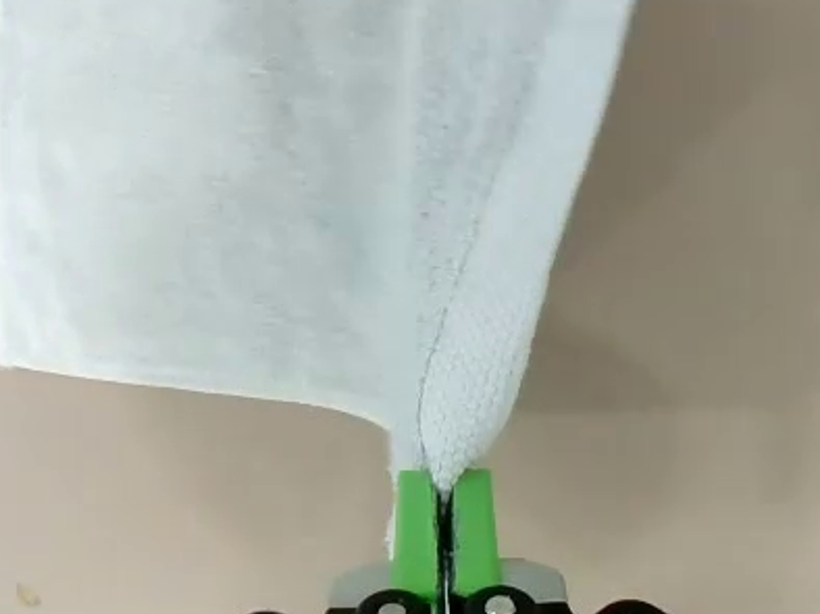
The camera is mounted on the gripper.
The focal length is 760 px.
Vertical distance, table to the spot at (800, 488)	0.0 cm.
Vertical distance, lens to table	25.2 cm.
